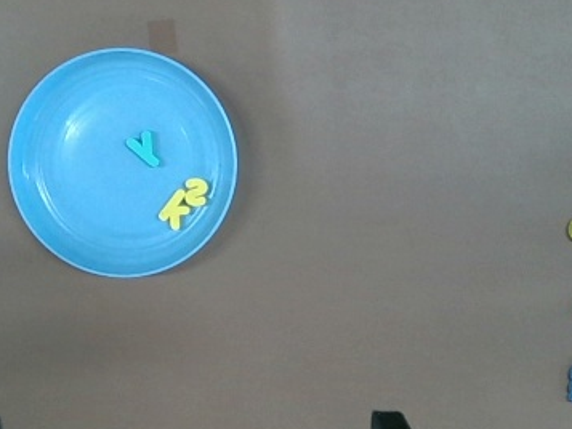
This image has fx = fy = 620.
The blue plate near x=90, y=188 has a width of 196 millimeters.
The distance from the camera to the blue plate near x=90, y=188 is 557 millimeters.
